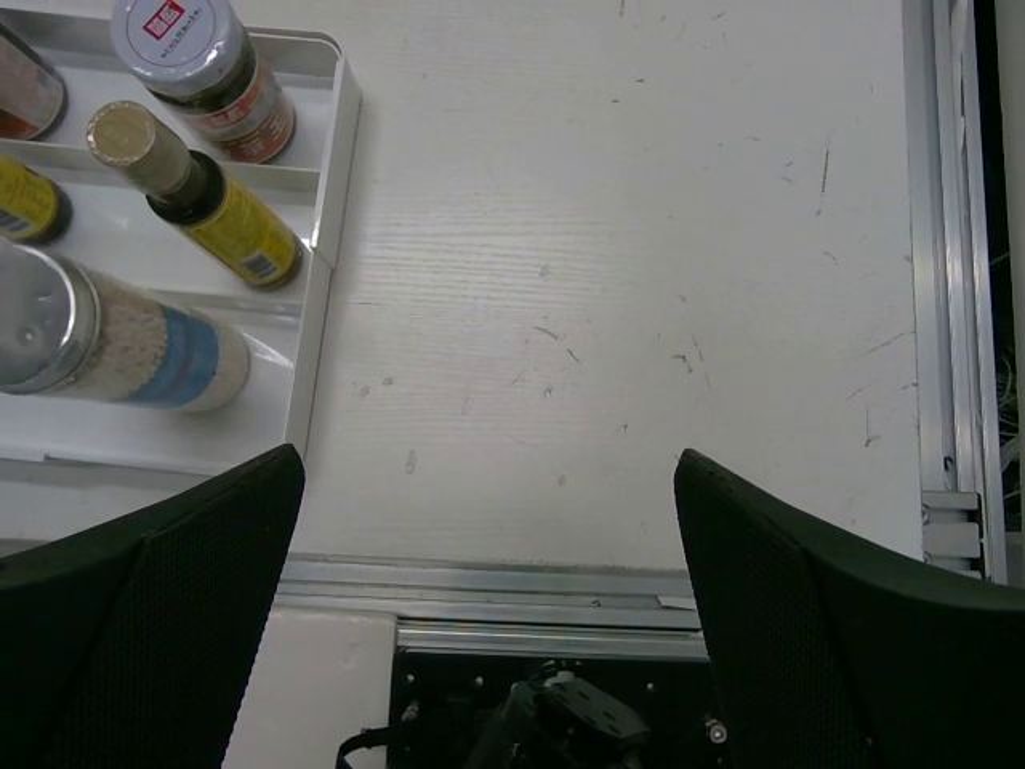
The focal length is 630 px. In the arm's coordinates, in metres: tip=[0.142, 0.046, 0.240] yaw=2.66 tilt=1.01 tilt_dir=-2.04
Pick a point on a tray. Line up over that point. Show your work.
Tray: pixel (160, 434)
Spot straight below the gripper: (511, 470)
Error right in the picture: about -0.215 m
Error up in the picture: about 0.019 m
Picture right, in the arm's axes = (cos(yaw), sin(yaw)) = (cos(2.66), sin(2.66)) = (-0.886, 0.463)
Picture up, in the arm's axes = (-sin(yaw), cos(yaw)) = (-0.463, -0.886)
Move = error right * picture right + error up * picture up = -0.215 * (-0.886, 0.463) + 0.019 * (-0.463, -0.886) = (0.182, -0.116) m
Target = tip + move = (0.142, 0.046) + (0.182, -0.116) = (0.324, -0.070) m
Length of the move = sqrt(0.182^2 + (-0.116)^2) = 0.216 m
Already lined up (within 0.02 m)? 0.216 >= 0.02, so no
